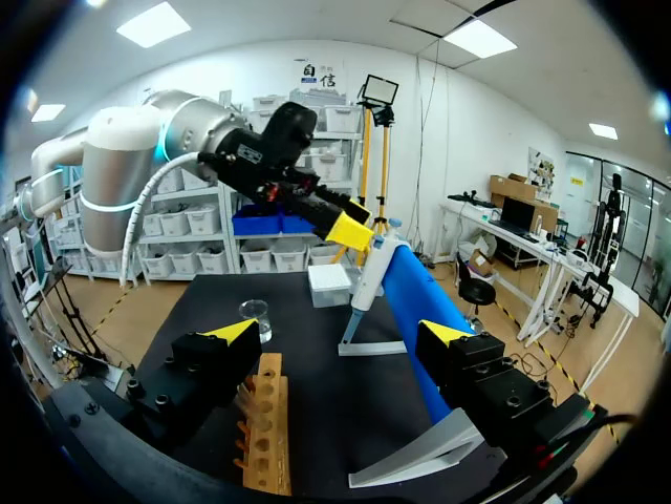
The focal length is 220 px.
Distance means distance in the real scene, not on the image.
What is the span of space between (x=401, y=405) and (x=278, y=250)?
6.360ft

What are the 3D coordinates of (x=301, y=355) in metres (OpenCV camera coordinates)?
(-0.080, 0.233, 0.422)

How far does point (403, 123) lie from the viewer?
217.0 centimetres

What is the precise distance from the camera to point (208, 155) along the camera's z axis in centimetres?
17.5

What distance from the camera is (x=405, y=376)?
0.365 meters

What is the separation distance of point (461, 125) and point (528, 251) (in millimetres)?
1959

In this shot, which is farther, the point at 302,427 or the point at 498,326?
the point at 498,326

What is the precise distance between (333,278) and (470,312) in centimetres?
162.8

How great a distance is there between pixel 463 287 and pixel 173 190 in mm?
2536

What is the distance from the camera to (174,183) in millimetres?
1547

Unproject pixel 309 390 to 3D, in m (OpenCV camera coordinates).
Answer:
(-0.054, 0.265, 0.339)

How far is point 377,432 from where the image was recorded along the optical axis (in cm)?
25.5

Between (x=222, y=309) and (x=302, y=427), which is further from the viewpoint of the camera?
(x=222, y=309)

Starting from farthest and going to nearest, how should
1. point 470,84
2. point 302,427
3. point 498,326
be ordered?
point 470,84 > point 498,326 > point 302,427

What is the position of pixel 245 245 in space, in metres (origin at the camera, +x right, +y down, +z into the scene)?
(-0.946, 0.003, 2.101)

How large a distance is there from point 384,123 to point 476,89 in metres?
1.922

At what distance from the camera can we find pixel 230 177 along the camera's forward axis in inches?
8.19

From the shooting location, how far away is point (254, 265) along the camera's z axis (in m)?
1.948

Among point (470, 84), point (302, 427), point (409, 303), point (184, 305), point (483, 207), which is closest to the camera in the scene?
point (409, 303)

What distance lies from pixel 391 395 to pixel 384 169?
1923 millimetres

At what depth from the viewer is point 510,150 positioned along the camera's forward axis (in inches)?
97.75

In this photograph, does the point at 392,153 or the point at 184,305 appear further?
the point at 392,153

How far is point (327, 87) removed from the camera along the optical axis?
1.909 m
